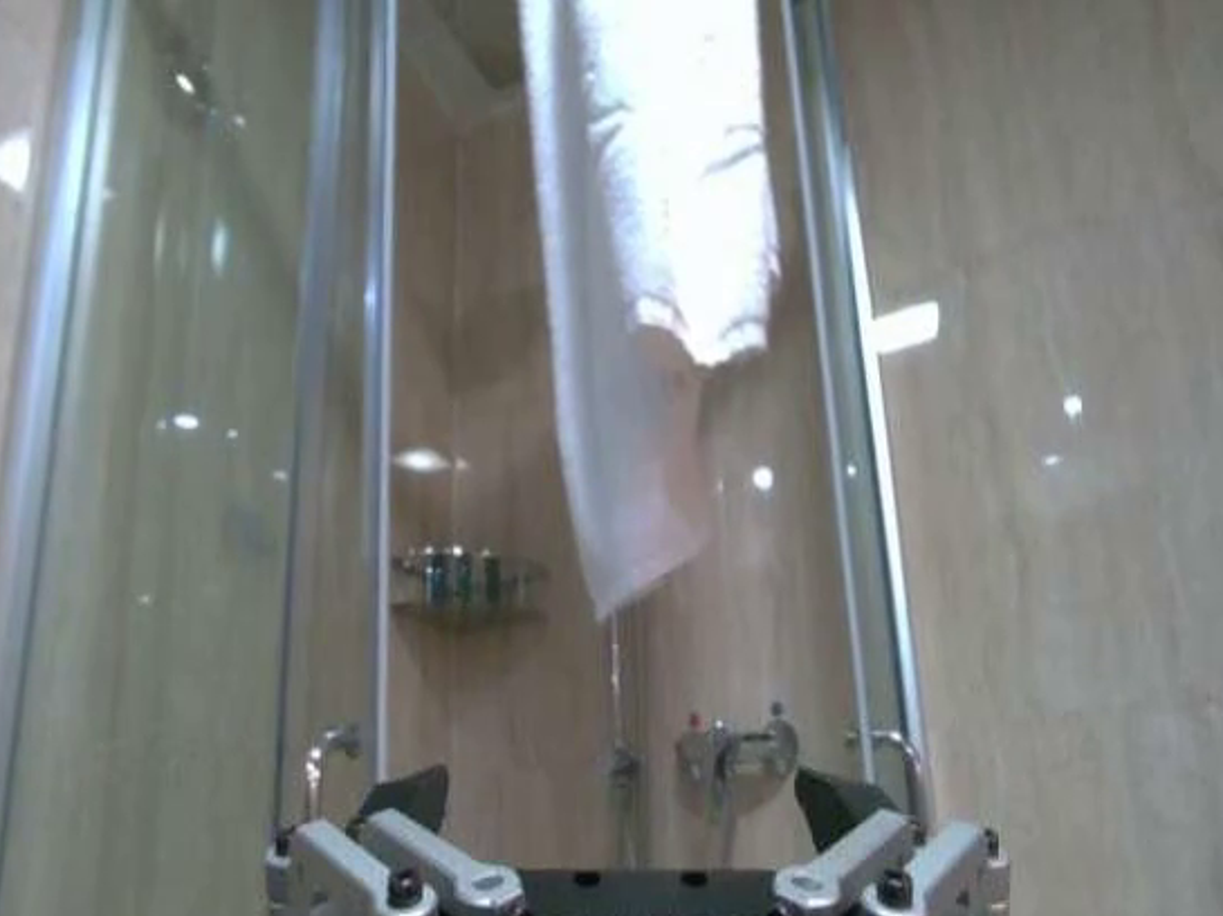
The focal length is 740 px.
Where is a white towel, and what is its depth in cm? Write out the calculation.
Location: (647, 86)
Opposite edges: (548, 308), (769, 289)
Apparent size = sqrt((769 - 548)**2 + (308 - 289)**2) = 222 px
True size ~ 17.7 cm
Distance from the camera = focal length * true size / apparent size = 740 * 17.7 / 222 = 59.0 cm
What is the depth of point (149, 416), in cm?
82.2
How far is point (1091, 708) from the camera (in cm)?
102.6
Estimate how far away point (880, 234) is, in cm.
126.8
